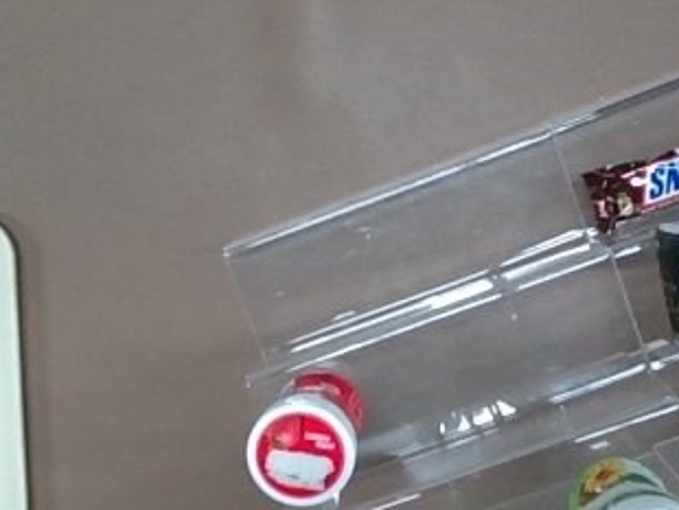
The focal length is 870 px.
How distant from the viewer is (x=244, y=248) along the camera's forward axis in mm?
586

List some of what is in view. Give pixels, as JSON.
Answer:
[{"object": "clear rack", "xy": [463, 408]}]

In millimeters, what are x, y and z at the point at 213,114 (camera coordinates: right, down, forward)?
(-82, -92, 585)

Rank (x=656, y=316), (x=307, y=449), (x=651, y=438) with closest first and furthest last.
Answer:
1. (x=307, y=449)
2. (x=651, y=438)
3. (x=656, y=316)

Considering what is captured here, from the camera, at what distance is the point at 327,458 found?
0.422 metres

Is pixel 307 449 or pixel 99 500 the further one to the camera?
pixel 99 500

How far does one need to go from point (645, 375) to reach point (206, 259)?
11.91 inches

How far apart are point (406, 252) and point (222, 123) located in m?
0.148

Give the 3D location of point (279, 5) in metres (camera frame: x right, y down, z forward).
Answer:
(-0.038, -0.161, 0.575)

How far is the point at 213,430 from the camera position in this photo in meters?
0.602

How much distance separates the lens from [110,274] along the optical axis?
602 mm

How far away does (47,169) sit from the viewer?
60.3 centimetres

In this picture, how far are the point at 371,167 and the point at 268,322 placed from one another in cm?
12.5

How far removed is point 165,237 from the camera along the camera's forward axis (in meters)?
0.596

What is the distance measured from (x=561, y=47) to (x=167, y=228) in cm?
28.5

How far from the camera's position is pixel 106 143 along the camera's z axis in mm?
596

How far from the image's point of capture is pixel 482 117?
56.4cm

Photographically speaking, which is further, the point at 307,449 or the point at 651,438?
the point at 651,438
